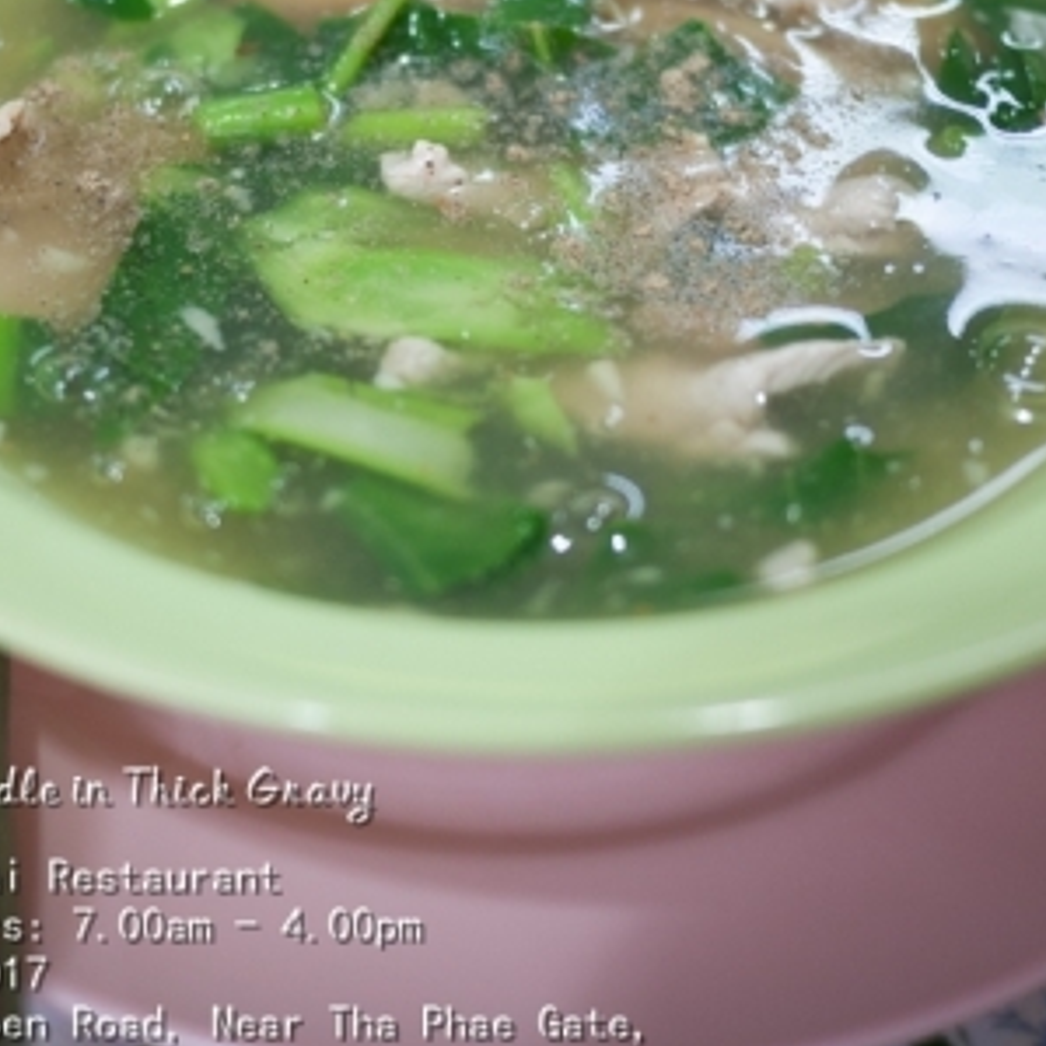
the green leafy vegetable seen at column 418, row 288 width, estimated	0.016 metres
camera depth of the chopped greens seen at column 435, row 533	0.324 metres
length estimate for the green leafy vegetable seen at column 418, row 288	0.049 metres
